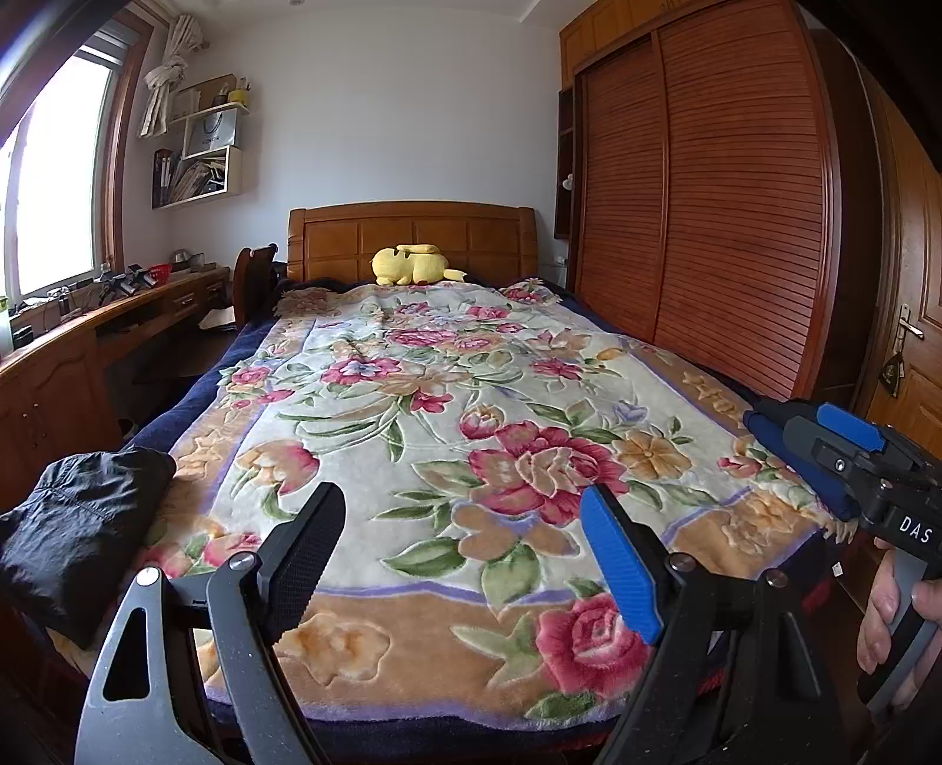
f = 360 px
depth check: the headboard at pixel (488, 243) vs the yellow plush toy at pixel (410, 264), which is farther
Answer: the headboard
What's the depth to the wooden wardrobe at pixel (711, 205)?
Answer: 30.3 inches
